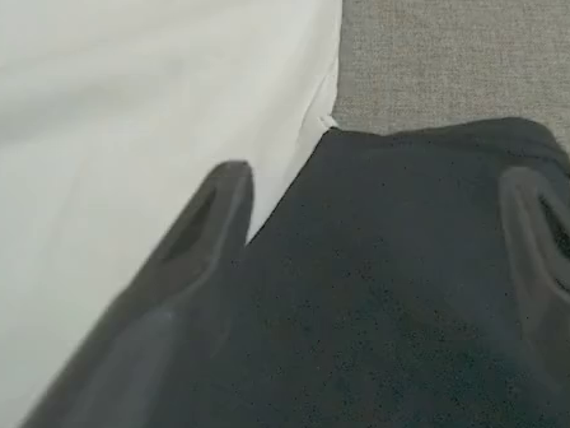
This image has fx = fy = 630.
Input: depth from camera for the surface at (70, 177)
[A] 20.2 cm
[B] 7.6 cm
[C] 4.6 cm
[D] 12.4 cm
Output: [A]
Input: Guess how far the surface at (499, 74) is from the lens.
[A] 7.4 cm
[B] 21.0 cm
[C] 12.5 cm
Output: [B]
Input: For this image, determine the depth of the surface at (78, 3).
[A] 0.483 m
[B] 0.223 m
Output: [B]
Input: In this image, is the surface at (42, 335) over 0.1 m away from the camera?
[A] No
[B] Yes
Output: [B]
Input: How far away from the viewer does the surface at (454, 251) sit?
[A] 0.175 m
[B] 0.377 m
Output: [A]
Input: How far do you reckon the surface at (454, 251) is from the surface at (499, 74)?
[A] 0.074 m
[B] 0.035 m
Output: [A]
